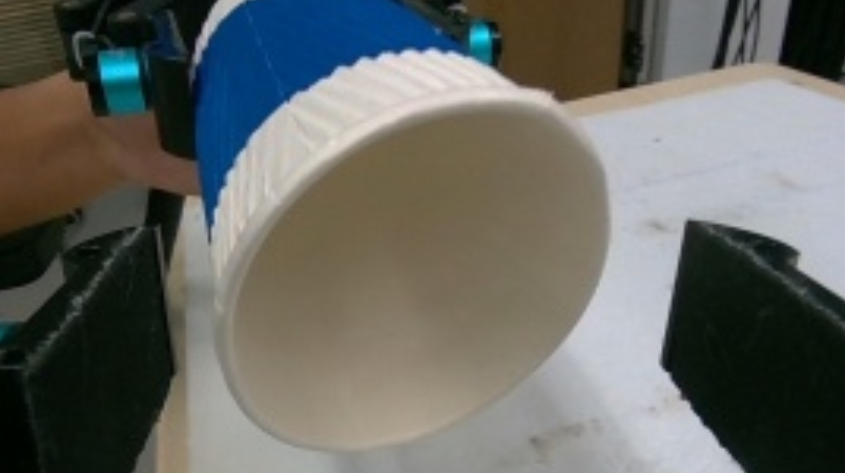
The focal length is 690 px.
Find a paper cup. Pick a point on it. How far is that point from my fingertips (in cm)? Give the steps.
Where the fingertips would meet: pixel (419, 341), depth ≈ 11.2 cm
Paper cup: pixel (357, 335), depth ≈ 12.0 cm
Ahead = object depth - fingertip depth = 12.0 - 11.2 = 0.8 cm
Right of the fingertips ≈ -1.0 cm
Down from the fingertips ≈ 0.0 cm
Total distance = √(ahead² + right² + down²) = √(0.8² + (-1.0)² + 0.0²) = 1.3 cm
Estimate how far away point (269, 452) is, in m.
0.293
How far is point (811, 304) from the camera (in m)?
0.079
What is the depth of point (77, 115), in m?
0.330
